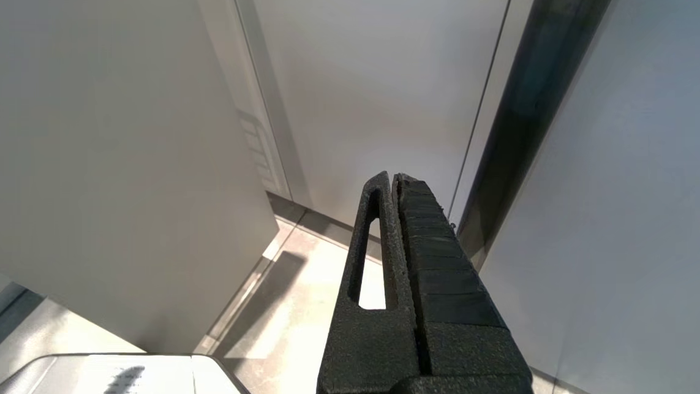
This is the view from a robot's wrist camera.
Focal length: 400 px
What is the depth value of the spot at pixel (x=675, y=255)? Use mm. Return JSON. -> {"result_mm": 339}
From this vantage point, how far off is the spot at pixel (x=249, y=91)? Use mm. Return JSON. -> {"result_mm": 597}
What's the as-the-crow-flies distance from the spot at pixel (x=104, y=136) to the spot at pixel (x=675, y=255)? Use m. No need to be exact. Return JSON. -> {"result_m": 0.53}
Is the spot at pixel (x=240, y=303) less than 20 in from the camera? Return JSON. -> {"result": false}
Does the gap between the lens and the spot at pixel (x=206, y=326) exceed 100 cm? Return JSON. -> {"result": false}
